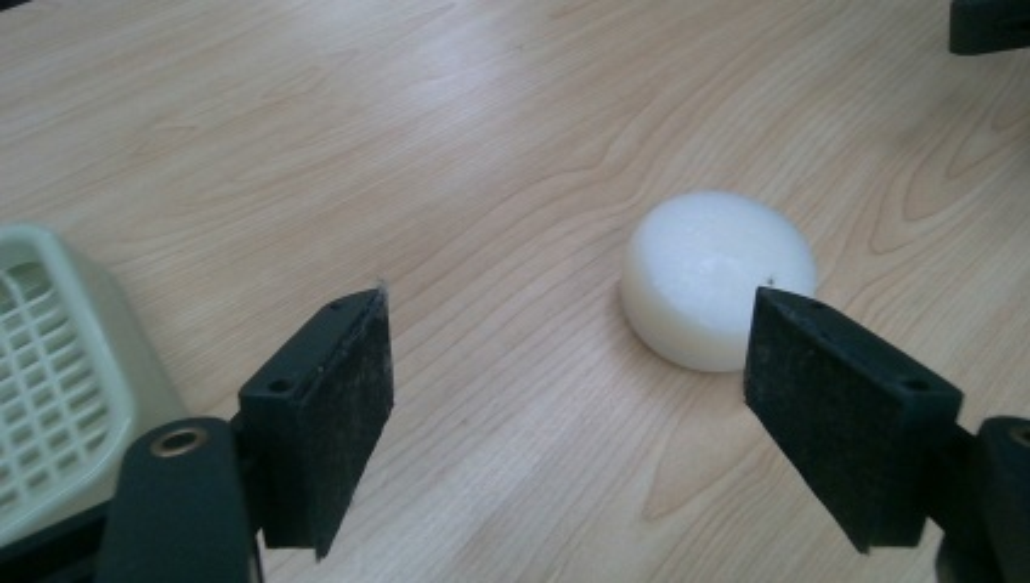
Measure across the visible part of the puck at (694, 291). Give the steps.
Actual size ≈ 6.8 cm
Endpoints: (645, 344), (772, 209)
Size in pixels = sqrt((772 - 645)^2 + (344 - 209)^2) = 185 px
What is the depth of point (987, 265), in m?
0.22
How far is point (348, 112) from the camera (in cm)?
27.8
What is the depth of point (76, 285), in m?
0.18
